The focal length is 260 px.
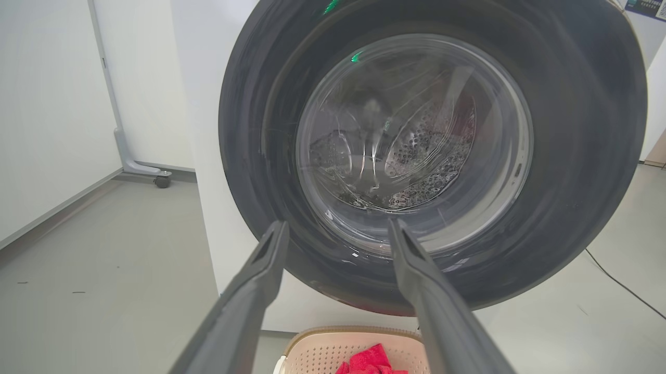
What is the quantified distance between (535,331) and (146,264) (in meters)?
1.050

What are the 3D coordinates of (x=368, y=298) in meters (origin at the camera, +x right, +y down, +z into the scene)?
(0.051, 0.175, 0.376)

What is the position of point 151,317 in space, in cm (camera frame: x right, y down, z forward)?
(-41.1, 30.2, 54.2)

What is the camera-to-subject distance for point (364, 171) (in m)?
0.392

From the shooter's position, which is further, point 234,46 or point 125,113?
point 125,113

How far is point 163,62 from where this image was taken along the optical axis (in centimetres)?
71.2

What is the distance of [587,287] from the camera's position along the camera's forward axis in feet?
2.625

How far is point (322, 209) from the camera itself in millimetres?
397

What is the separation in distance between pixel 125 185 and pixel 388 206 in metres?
1.040

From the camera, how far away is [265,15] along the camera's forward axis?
0.781ft

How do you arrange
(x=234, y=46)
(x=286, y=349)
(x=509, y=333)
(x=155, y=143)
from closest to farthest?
(x=234, y=46), (x=286, y=349), (x=509, y=333), (x=155, y=143)

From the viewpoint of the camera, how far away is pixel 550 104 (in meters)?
0.264

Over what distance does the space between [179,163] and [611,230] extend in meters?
1.863

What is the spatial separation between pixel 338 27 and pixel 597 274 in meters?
1.215

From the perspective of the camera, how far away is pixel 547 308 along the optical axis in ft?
2.338

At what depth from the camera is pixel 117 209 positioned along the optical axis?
32.32 inches

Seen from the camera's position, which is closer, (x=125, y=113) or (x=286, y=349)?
(x=286, y=349)
